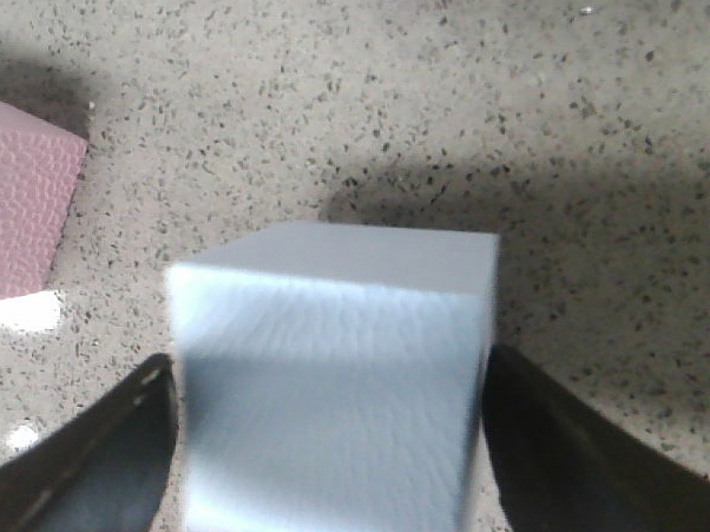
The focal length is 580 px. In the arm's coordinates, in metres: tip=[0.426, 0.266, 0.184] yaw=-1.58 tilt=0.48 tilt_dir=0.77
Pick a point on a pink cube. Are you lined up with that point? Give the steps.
Pink cube: at (17, 163)
Where the gripper would land: (343, 394)
Gap right in the image ≈ -0.113 m
Gap up in the image ≈ 0.055 m
Image right, in the arm's axes = (cos(yaw), sin(yaw)) = (cos(-1.58), sin(-1.58)) = (-0.009, -1.000)
Image up, in the arm's axes = (-sin(yaw), cos(yaw)) = (1.000, -0.009)
Move = gap right × image right + gap up × image up = -0.113 × (-0.009, -1.000) + 0.055 × (1.000, -0.009) = (0.056, 0.113) m
New position = tip + move = (0.426, 0.266) + (0.056, 0.113) = (0.482, 0.379) m
Distance to move = √(0.056² + 0.113²) = 0.126 m
Lined up (within 0.02 m)? 0.126 ≥ 0.02, so no
